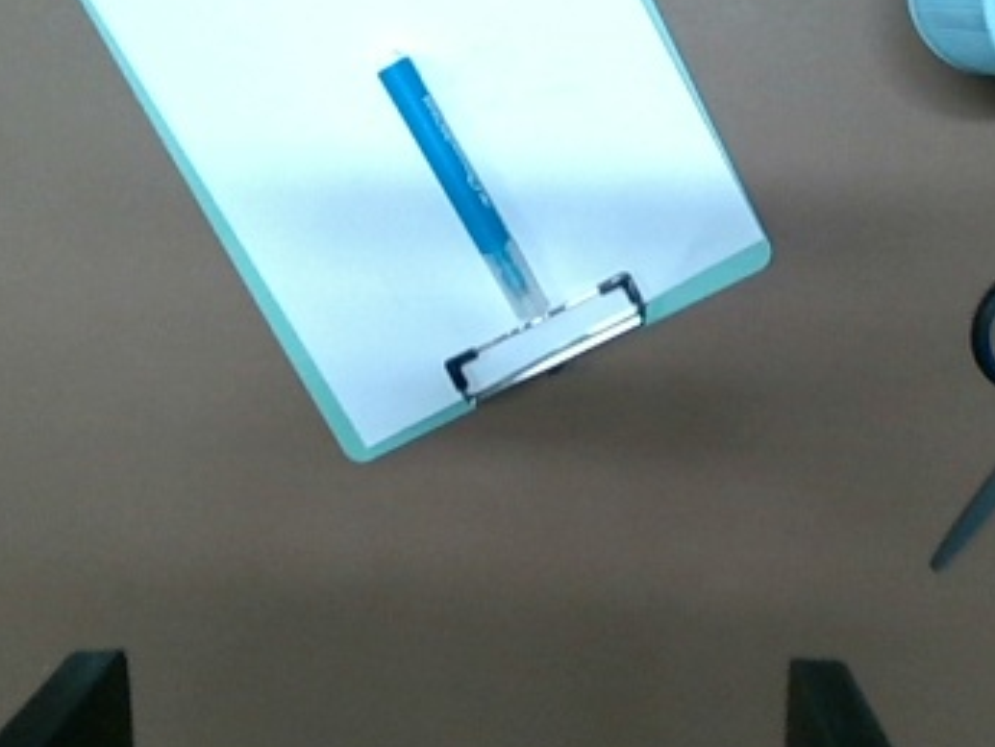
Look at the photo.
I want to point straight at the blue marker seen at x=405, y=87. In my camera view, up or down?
up
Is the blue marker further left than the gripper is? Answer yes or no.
yes
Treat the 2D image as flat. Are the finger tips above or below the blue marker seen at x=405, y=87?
below
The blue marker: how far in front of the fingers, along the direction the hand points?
335 mm
